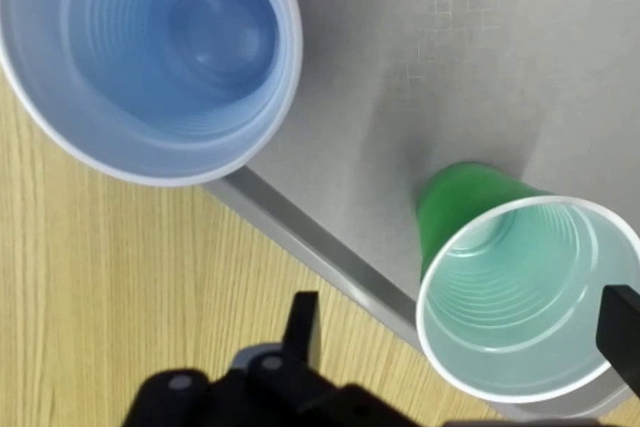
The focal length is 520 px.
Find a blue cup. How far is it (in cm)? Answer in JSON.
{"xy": [148, 85], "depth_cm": 23.7}
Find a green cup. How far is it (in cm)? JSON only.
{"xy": [522, 285], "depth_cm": 27.5}
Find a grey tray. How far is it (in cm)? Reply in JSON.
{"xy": [579, 92], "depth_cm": 28.9}
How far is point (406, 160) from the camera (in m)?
0.300
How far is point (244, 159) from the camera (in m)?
0.175
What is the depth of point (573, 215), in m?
0.229
